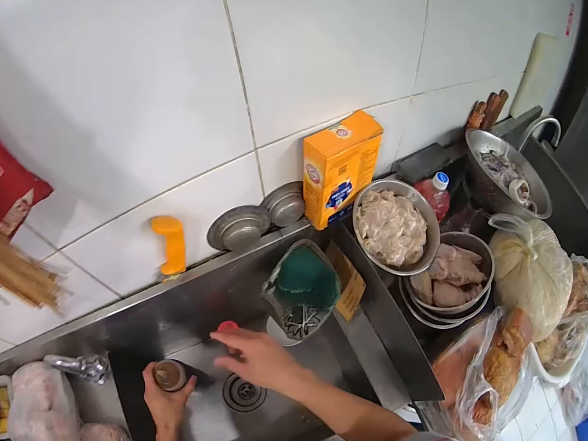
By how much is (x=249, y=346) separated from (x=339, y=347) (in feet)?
1.470

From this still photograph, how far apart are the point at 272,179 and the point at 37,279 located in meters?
0.339

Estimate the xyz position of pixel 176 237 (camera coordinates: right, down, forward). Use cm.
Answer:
(-15.9, 2.2, 37.8)

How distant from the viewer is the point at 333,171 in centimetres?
40.2

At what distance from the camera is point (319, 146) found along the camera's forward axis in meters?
0.386

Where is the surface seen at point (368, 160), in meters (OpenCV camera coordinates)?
(0.118, -0.093, 0.444)

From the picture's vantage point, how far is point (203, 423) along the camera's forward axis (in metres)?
0.600

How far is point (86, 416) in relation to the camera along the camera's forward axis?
1.344ft

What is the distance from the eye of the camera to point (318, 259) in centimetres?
52.1

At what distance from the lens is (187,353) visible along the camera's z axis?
699mm

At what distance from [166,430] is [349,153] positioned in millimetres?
536

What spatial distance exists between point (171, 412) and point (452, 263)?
0.553 m

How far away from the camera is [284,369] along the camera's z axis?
0.365m

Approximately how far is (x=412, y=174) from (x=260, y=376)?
0.457 metres

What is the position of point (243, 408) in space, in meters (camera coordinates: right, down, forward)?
(-0.110, 0.480, 0.637)

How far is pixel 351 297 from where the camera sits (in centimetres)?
56.3

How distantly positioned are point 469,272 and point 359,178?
0.827 ft

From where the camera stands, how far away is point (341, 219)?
0.529m
